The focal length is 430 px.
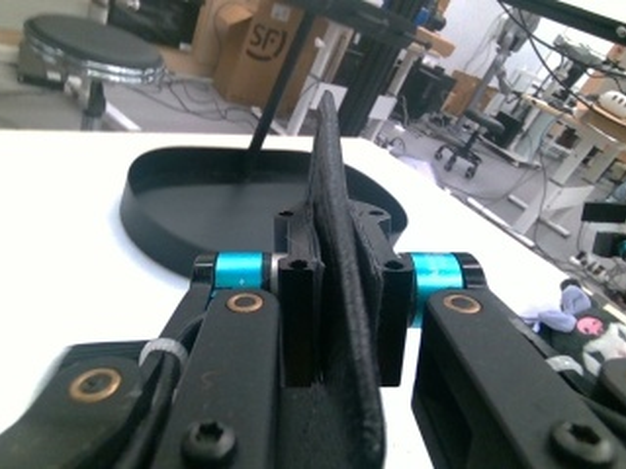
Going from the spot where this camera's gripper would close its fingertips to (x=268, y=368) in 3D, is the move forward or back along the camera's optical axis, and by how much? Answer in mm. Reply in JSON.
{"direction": "back", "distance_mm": 55}

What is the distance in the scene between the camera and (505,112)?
3.805m

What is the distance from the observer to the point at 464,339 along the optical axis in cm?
6.6

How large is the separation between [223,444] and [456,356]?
3.6cm

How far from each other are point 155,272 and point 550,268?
533 mm

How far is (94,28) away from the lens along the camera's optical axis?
3.441 ft

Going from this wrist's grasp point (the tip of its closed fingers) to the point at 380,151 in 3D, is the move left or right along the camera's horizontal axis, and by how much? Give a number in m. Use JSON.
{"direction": "right", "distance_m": 0.120}

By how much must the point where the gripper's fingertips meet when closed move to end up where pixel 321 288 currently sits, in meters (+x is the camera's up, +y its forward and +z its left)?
(-0.004, -0.027, 0.002)

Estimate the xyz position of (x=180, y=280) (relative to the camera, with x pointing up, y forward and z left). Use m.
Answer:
(-0.031, 0.285, 0.090)

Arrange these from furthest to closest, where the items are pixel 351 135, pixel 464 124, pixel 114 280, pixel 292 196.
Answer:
pixel 464 124 > pixel 351 135 > pixel 292 196 > pixel 114 280

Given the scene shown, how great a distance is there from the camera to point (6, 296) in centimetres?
22.0

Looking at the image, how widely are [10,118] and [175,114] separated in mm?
824

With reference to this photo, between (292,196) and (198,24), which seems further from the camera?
(198,24)

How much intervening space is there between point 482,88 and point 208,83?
2434 mm

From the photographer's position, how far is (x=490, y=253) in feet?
1.826

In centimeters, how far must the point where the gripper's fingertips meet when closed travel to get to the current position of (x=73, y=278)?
20.1

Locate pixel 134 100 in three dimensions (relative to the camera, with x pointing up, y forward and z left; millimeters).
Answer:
(689, 2128, 921)

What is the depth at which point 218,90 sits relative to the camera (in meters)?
2.708

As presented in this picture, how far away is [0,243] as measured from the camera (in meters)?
0.246

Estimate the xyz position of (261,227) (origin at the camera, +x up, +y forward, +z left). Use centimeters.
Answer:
(0.6, 37.7, 4.7)

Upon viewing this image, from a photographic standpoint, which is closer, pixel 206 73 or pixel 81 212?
pixel 81 212

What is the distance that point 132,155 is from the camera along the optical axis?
390 millimetres

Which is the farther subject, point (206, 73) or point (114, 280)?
point (206, 73)

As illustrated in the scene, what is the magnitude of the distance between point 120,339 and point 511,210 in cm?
313.2

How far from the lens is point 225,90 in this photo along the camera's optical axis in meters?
2.607

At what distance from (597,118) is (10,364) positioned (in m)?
2.924

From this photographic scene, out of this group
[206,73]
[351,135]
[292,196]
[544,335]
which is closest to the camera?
[544,335]
